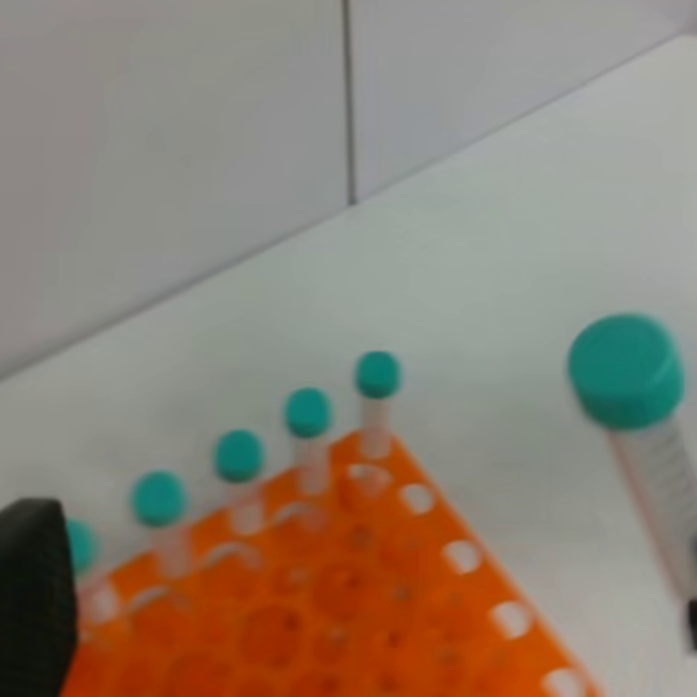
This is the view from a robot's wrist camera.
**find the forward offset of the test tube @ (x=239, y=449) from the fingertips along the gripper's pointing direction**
The test tube @ (x=239, y=449) is 9.8 inches ahead.

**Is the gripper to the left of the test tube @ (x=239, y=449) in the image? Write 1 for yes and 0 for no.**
0

